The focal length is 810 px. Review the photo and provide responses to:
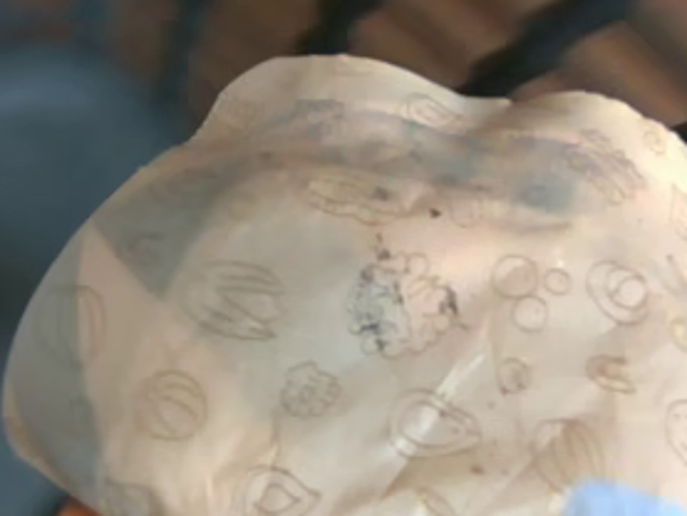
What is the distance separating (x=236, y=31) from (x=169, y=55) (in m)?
0.044

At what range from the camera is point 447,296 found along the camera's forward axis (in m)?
0.070

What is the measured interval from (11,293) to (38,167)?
4.4 cm

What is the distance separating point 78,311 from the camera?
7.6 cm

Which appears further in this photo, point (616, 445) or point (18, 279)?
point (18, 279)

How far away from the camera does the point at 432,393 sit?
0.220 feet

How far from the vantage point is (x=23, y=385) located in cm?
7.7

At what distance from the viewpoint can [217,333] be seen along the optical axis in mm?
72

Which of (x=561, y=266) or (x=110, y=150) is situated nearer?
(x=561, y=266)

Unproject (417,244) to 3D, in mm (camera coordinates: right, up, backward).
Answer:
(7, 1, -72)

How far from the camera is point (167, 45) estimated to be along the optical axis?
27.6 cm

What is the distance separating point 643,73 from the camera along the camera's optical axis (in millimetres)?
158

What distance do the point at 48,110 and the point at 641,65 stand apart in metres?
0.211

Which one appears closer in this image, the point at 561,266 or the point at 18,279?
the point at 561,266

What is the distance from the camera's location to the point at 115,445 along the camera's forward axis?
7.1 cm

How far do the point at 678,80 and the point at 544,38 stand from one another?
3.1 cm

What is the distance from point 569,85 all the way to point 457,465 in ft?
0.424

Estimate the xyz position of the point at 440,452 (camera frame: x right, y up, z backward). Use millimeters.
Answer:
(8, -16, -66)

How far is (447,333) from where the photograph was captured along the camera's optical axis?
0.069m

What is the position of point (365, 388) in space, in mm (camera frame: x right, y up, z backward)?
(2, -11, -68)
